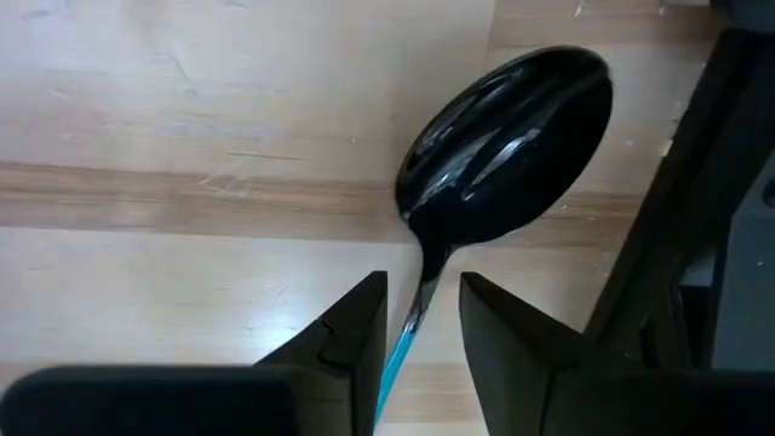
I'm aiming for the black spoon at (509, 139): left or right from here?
Looks like right.
